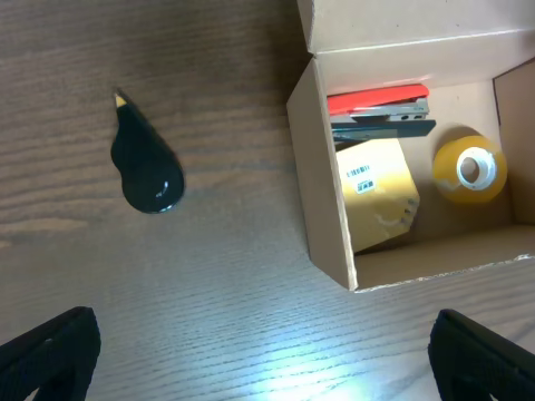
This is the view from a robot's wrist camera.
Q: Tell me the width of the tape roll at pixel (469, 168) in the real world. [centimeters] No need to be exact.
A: ~6 cm.
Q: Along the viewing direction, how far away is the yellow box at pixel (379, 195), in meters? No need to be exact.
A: ~0.29 m.
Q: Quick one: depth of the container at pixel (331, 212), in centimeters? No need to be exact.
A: ~21 cm.
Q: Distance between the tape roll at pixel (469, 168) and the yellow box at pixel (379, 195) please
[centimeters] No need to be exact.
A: ~8 cm.
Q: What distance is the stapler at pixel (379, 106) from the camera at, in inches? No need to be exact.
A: ~11 in.
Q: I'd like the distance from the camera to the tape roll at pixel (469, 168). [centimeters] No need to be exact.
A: ~30 cm.
